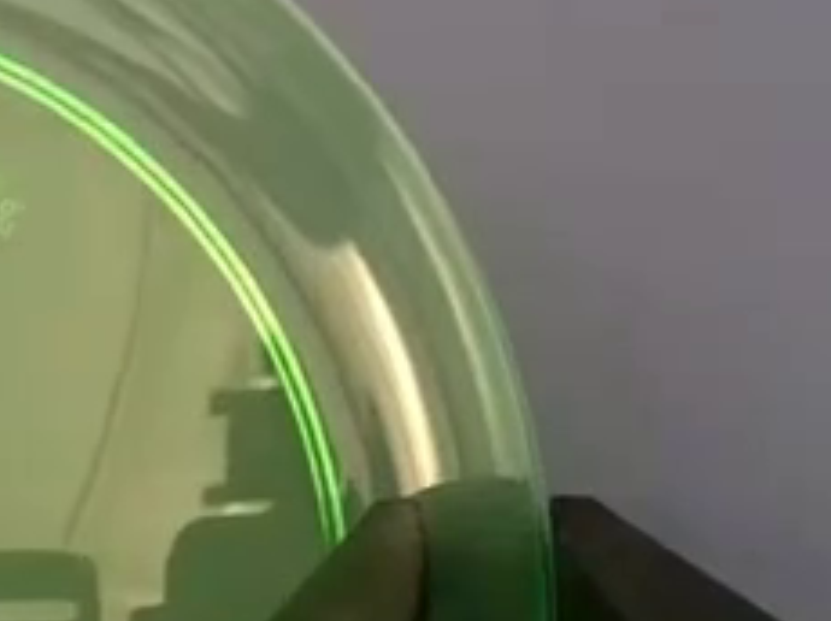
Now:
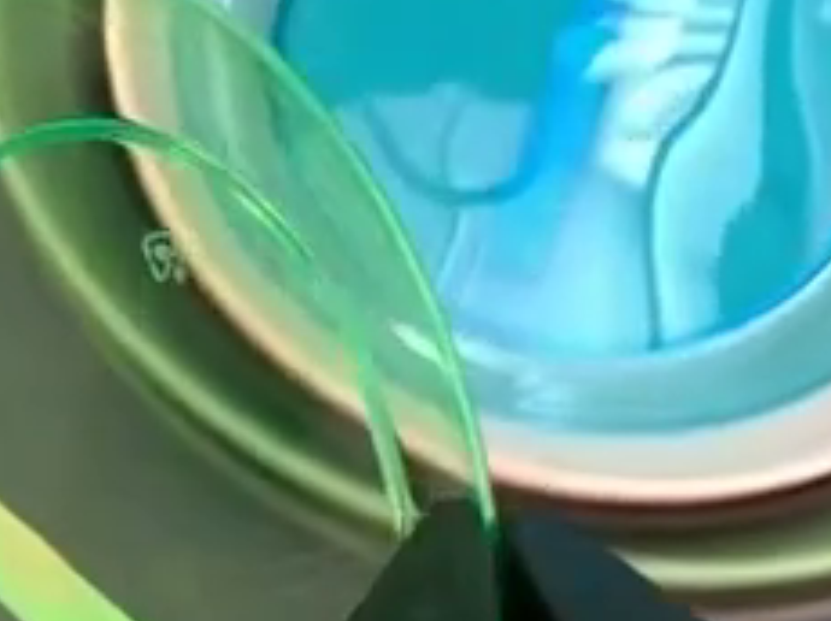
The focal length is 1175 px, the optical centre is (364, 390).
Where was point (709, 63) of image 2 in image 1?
out of view
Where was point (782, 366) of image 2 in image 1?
out of view
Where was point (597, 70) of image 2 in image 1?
out of view
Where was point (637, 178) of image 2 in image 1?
out of view
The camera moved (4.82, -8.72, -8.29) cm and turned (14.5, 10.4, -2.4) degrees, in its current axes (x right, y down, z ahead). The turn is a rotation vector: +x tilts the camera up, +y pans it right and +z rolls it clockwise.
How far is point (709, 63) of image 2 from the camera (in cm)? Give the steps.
Same point in image 1: out of view, so can't triangulate
Estimated depth ≈ 23.5 cm
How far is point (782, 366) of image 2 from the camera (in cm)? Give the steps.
Same point in image 1: out of view, so can't triangulate
Estimated depth ≈ 20.6 cm
